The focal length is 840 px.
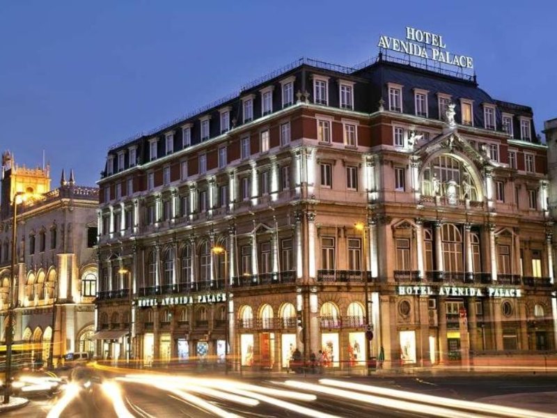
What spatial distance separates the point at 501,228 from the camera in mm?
76750

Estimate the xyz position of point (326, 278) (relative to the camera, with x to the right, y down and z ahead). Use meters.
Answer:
(3.80, 5.52, 66.56)

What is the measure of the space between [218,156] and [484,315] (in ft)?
92.2

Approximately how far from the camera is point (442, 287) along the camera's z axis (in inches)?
2790

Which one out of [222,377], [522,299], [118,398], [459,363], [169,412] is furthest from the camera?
[522,299]

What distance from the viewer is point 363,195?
69.6 meters

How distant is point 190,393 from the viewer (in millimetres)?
37969

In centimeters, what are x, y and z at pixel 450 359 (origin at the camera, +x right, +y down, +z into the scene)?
(1433, 1253, 6981)

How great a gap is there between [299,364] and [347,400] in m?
30.6

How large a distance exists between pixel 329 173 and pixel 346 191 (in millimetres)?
2112

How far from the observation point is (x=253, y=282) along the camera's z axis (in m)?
71.2

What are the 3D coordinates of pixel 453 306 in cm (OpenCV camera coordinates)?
(1519, 848, 7250)

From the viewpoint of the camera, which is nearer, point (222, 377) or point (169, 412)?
point (169, 412)

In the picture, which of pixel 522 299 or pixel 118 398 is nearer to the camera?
pixel 118 398

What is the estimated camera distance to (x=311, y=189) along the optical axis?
66750 mm

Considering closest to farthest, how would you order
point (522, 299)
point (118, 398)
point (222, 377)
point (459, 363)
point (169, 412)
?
point (169, 412), point (118, 398), point (222, 377), point (459, 363), point (522, 299)

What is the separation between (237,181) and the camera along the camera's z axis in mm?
74938

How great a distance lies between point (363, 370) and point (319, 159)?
17.6m

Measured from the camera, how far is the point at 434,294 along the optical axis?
70750 mm

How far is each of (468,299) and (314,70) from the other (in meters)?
24.1

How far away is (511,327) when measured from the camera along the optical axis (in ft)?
248

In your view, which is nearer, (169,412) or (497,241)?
(169,412)

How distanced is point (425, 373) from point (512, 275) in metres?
24.6
